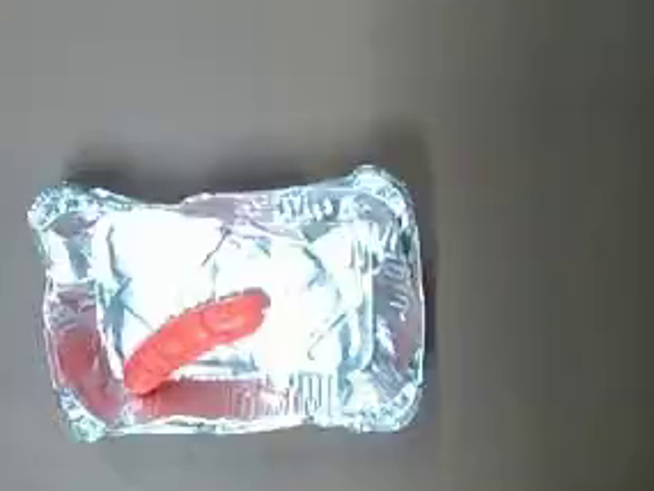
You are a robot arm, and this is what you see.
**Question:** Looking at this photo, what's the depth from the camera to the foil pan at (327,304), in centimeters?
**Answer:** 55.8

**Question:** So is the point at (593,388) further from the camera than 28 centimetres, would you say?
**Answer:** Yes.

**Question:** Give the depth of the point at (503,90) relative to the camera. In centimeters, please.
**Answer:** 55.8

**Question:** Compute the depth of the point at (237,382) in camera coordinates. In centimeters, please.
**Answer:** 55.9

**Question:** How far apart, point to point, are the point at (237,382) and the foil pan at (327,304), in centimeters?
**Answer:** 7.5

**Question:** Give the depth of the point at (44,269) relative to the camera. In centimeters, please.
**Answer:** 56.1

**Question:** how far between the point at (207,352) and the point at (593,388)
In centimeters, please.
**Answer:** 24.8

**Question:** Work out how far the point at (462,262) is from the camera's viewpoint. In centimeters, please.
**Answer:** 56.5

